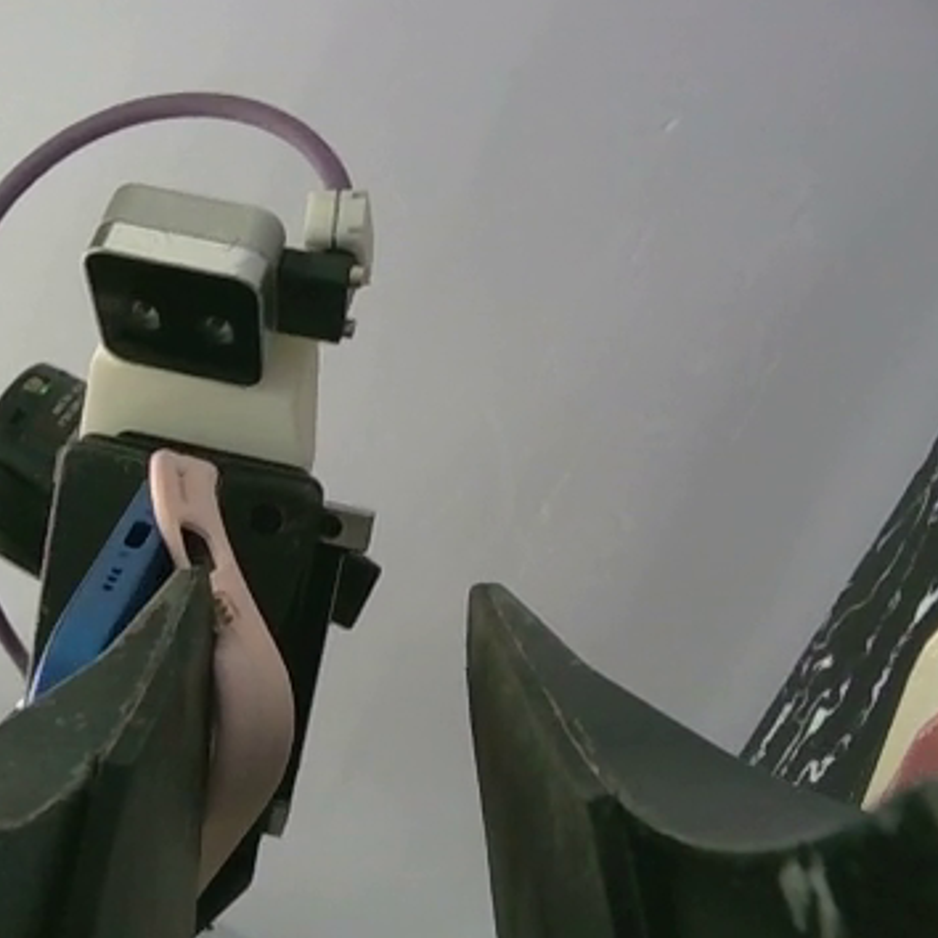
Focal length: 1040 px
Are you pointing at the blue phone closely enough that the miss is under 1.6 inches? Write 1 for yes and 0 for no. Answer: 0
